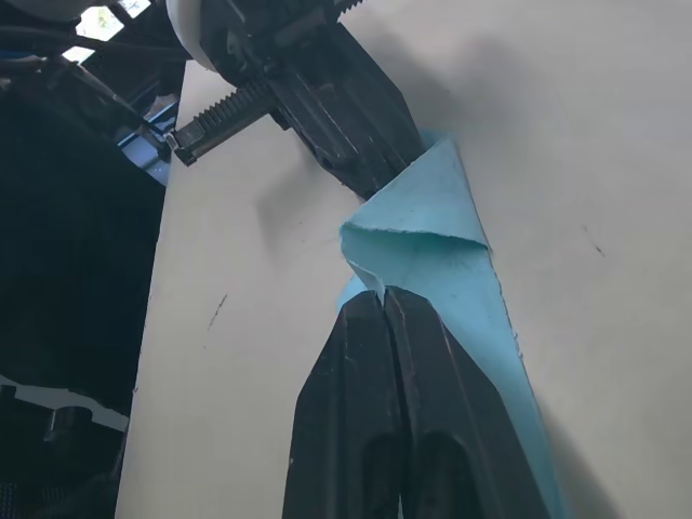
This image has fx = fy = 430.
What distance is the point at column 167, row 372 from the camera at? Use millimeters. 166 mm
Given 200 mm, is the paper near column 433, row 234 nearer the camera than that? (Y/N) Y
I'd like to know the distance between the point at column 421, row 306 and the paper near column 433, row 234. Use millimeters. 41 mm
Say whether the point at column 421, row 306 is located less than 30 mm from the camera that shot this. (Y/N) N
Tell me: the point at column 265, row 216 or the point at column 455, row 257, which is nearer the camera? the point at column 455, row 257
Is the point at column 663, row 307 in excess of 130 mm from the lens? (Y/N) N
